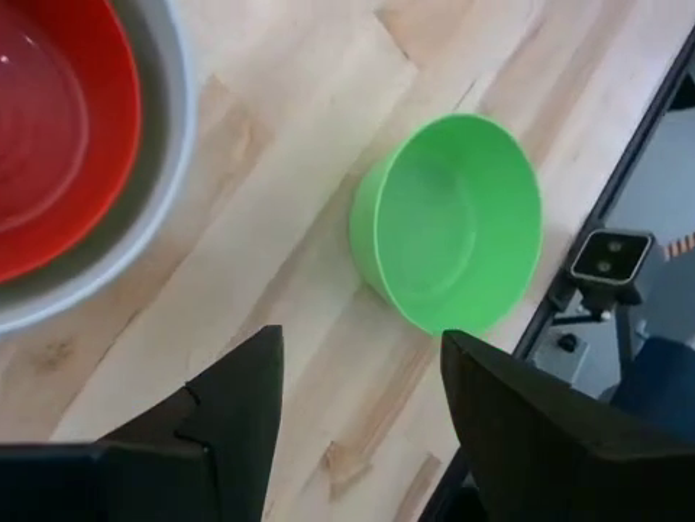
Does the gap between the lens and the surface at <41, 237> exceed 20 cm? nope
In this picture, how far from the camera is the surface at <545, 119>? 35 cm
distance camera the surface at <16, 300> 14 cm
Depth estimate for the surface at <320, 94>, please. 25 cm
Camera-wise, the surface at <396, 166> or the surface at <89, 366>, which is closer? the surface at <89, 366>
How far away does the surface at <380, 84> sit from the point where this was shot? 27 cm
What is the direct line distance between the surface at <320, 94> and the surface at <380, 84>? 4 cm
